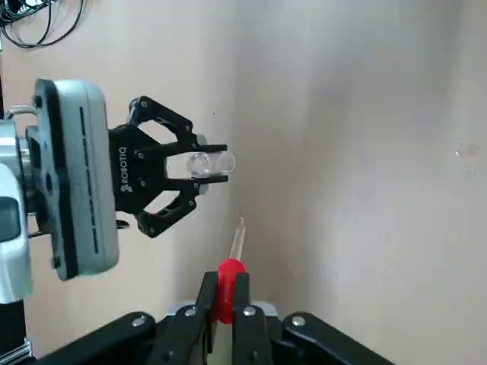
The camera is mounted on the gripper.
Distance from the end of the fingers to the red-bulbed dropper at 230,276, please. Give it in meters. Looks like 0.009 m.
